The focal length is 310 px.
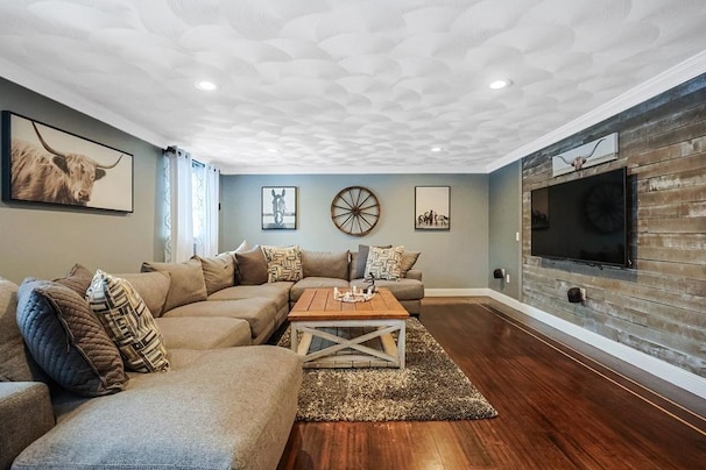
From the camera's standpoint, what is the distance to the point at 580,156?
3.16m

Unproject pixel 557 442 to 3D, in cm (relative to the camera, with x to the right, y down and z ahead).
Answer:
(109, 111, 166)

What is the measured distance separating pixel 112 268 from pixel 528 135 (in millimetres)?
4781

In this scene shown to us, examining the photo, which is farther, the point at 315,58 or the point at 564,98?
the point at 564,98

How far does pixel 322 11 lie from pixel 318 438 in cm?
229

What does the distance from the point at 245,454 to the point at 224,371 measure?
19.7 inches

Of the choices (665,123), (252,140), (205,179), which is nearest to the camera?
(665,123)

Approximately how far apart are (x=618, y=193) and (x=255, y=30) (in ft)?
10.1

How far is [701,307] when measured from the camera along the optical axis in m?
2.06

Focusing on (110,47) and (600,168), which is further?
(600,168)

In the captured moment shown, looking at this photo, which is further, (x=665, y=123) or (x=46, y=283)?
(x=665, y=123)

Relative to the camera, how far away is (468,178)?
5448 mm

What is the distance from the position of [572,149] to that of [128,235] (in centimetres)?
489

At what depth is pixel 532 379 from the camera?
7.65 feet

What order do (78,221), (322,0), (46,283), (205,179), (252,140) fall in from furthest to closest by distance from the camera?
(205,179) → (252,140) → (78,221) → (322,0) → (46,283)

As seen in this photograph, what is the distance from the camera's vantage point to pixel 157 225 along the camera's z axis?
154 inches

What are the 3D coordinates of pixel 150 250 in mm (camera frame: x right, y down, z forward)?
(-2404, 184, 3771)

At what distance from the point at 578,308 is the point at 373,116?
9.57 ft

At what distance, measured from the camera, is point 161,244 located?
3.96 m

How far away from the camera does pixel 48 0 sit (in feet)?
5.13

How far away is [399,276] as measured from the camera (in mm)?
4223

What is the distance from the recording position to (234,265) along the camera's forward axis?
394 centimetres

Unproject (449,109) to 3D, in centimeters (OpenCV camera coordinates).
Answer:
(91, -118, 289)
